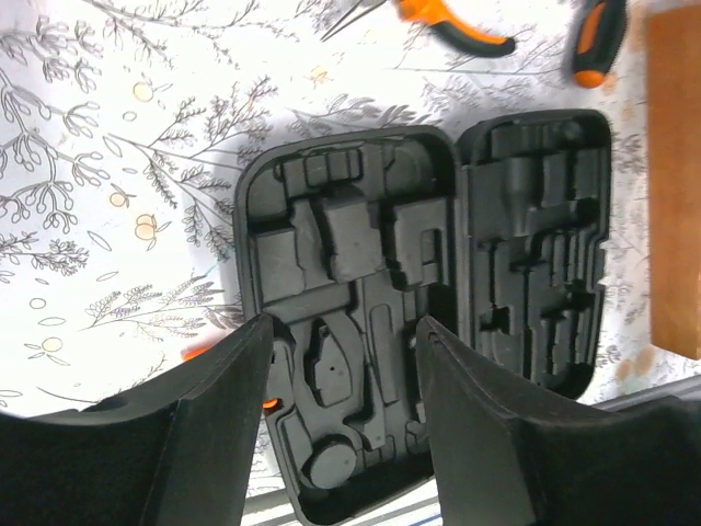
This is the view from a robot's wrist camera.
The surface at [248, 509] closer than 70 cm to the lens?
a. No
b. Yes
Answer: b.
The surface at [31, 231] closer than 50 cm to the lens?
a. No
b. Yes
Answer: b.
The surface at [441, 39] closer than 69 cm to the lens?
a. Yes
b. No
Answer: a.
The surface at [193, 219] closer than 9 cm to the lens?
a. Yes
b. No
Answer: b.
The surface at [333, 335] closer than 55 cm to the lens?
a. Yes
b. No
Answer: a.
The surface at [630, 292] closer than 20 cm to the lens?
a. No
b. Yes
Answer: a.
